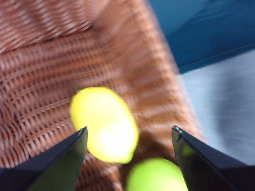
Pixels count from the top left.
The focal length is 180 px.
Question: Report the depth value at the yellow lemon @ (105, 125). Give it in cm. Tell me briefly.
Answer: Approximately 16.0 cm.

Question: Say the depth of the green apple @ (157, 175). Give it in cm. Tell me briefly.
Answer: Somewhere near 16.3 cm.

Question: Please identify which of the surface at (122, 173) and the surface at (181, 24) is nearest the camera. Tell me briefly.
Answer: I'd say the surface at (122, 173).

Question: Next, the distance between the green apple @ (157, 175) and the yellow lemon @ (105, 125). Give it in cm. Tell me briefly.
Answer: Roughly 6.5 cm in a straight line.

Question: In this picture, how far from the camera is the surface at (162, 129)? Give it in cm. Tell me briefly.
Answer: Roughly 20.7 cm.

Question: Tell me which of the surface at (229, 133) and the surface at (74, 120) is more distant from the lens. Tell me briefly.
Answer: The surface at (229, 133), by depth.

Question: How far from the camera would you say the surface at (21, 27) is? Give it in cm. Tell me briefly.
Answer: Around 18.7 cm.

